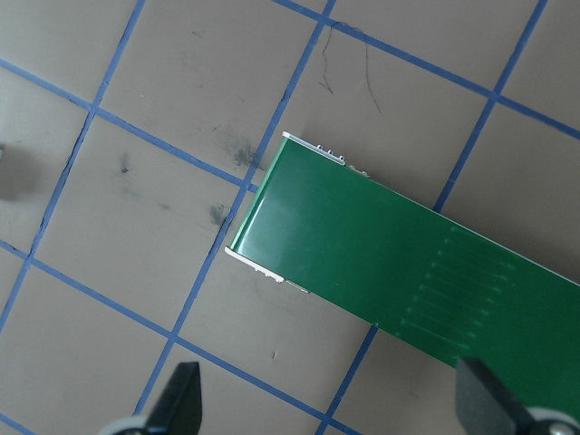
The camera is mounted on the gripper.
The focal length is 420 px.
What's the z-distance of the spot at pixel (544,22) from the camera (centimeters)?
52.3
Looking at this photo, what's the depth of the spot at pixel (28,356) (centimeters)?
61.3
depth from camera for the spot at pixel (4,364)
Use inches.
24.3
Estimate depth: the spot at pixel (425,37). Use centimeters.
53.9
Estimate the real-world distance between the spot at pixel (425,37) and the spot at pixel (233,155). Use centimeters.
29.4
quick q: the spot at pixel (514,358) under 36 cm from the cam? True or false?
false
